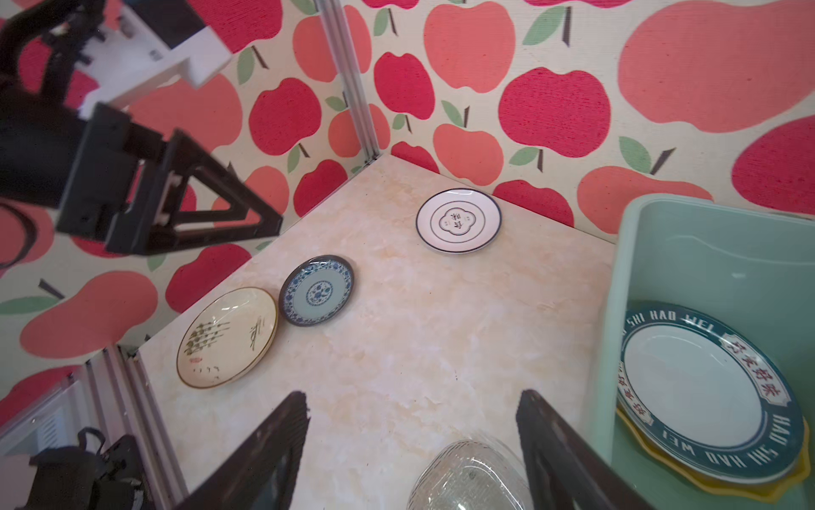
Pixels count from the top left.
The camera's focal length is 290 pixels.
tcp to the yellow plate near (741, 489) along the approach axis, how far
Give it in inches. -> 3.5 in or so.
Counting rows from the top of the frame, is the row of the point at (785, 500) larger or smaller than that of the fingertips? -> The row number is larger for the point at (785, 500).
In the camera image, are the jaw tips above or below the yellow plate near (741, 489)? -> In the camera image, the jaw tips are above the yellow plate near (741, 489).
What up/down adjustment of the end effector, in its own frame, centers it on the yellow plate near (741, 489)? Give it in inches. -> Move the gripper 10.0 in down.
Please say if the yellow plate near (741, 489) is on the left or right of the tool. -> For the yellow plate near (741, 489), it's right.
